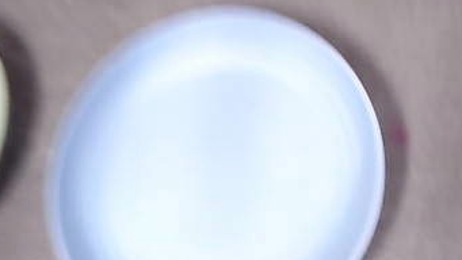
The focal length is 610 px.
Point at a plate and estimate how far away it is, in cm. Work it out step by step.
Location: (216, 180)
Edge pixels: (60, 258), (370, 103)
Size in pixels = √((370 − 60)² + (258 − 103)²) = 347 px
Real size ≈ 20.3 cm
Distance from the camera = focal length × real size ÷ size in pixels = 610 × 20.3 ÷ 347 = 35.7 cm
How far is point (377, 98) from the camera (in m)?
0.35
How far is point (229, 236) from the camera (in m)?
0.36
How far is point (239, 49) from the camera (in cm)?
37.8
